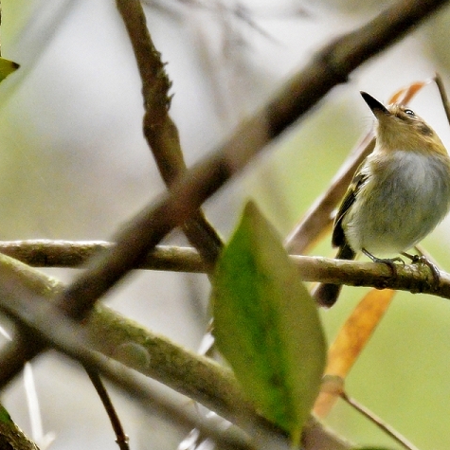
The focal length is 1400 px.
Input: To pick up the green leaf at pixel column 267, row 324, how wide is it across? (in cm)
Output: Approx. 4.1 centimetres.
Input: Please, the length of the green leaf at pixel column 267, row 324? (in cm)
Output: Approx. 9.3 centimetres.
